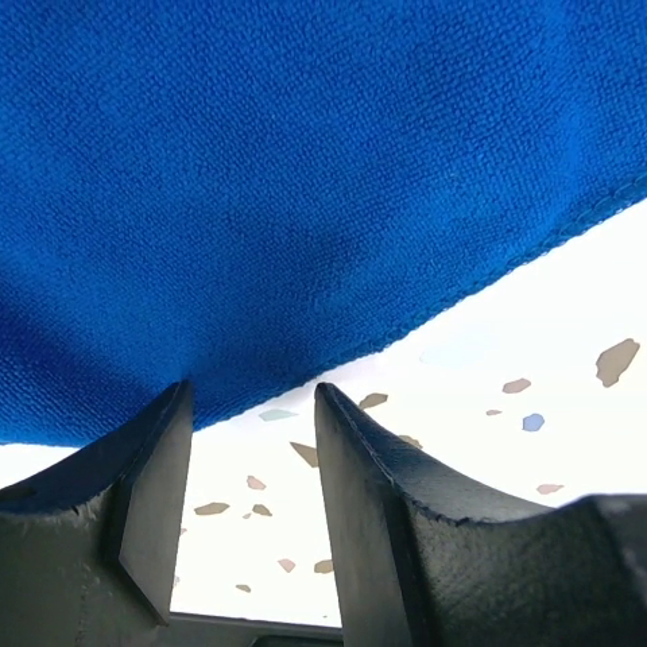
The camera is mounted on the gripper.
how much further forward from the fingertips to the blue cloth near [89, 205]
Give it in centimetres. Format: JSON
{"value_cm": 1.5}
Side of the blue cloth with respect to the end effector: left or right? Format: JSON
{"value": "left"}
